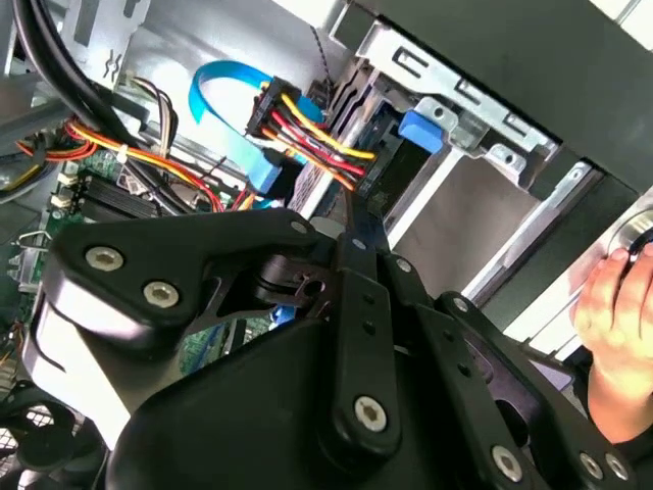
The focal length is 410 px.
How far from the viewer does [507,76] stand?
131mm

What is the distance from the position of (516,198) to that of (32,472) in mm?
386

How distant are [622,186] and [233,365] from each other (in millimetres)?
159

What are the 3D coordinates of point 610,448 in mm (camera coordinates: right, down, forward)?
(61, 44, 85)

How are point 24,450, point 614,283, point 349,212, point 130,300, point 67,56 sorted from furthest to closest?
point 614,283
point 24,450
point 67,56
point 349,212
point 130,300

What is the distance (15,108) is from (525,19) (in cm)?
24.4

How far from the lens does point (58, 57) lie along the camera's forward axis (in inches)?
6.71

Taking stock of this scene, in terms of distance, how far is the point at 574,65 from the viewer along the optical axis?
130mm

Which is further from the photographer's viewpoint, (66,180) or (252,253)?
(66,180)

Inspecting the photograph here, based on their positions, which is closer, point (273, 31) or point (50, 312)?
point (50, 312)

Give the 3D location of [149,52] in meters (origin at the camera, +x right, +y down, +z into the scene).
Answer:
(-0.123, -0.134, 0.281)

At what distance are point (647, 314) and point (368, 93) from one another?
32.7 centimetres

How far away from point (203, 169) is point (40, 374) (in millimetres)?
261

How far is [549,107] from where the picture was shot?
0.137 m

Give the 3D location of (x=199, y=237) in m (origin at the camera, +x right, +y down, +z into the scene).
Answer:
(-0.028, -0.001, 0.089)

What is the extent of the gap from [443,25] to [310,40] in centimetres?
17.9

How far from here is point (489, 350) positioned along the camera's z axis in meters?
0.105

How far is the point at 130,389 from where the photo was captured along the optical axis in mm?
64

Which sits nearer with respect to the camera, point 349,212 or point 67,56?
point 349,212

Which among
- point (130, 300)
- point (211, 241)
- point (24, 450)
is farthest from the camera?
point (24, 450)

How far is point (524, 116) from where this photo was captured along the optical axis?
0.464ft

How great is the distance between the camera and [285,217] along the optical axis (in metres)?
0.117

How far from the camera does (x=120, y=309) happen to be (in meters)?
0.065
